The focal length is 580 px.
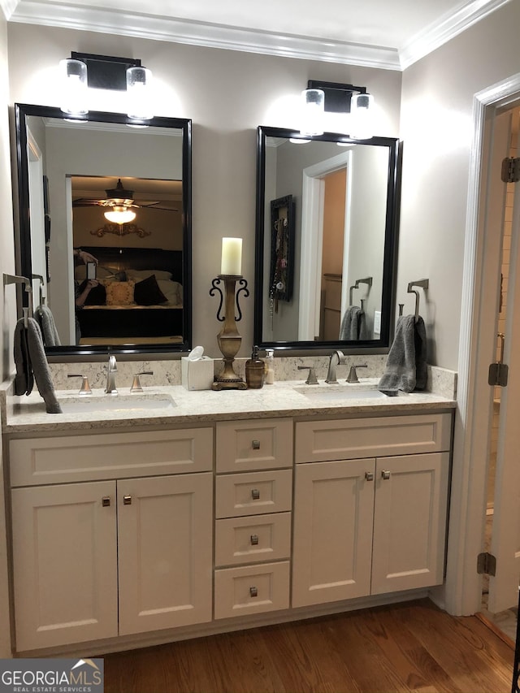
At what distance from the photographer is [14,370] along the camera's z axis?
2.24 m

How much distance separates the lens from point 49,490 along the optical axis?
196 centimetres

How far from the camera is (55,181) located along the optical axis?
2328 mm

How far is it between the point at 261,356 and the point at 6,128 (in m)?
1.39

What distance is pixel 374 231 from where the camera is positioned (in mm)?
2740

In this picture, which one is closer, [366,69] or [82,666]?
[82,666]

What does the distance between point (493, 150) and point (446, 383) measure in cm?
93

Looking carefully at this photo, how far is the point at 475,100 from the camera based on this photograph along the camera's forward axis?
219 cm

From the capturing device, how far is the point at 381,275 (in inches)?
109

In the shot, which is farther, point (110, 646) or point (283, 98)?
point (283, 98)

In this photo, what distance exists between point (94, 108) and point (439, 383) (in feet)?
5.98

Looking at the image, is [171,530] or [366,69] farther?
[366,69]

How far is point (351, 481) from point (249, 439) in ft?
1.54

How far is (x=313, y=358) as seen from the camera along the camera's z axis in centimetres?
271

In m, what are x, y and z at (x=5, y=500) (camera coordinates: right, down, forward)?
(-0.85, 0.51, 1.92)

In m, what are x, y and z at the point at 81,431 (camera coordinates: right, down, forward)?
(-0.61, 0.29, 1.96)

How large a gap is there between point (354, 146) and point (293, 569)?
6.14 feet

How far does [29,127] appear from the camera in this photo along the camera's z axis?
2.27 metres

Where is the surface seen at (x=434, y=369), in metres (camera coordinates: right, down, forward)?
(0.75, 0.10, 2.48)

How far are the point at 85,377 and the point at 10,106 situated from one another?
110 centimetres

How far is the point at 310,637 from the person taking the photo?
227cm
